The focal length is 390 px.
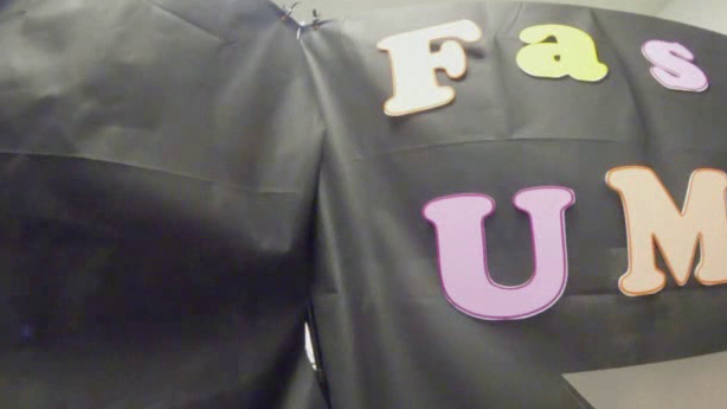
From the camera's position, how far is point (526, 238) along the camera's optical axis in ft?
2.108

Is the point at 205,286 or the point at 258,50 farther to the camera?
the point at 258,50

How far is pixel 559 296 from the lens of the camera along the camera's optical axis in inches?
23.41

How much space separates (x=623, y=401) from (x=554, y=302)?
1.122ft

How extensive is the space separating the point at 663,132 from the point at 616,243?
30.8 cm

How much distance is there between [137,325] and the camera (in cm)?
37.9

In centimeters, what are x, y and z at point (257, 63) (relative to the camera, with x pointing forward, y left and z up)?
(71.2, 22.2, 33.1)

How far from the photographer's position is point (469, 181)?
2.310 ft

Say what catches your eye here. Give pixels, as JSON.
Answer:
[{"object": "booth", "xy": [103, 274]}]

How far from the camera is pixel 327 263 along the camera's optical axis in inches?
27.64

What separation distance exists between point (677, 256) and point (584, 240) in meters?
0.195

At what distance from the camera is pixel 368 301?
67.2 centimetres

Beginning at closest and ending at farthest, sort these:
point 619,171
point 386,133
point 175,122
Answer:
point 175,122
point 619,171
point 386,133

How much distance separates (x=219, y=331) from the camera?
49.9 centimetres

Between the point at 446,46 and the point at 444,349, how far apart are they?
2.401ft

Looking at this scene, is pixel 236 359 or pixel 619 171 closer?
pixel 236 359

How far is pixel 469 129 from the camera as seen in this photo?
0.733m

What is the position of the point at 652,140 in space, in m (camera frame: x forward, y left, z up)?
(0.618, -0.552, 0.190)
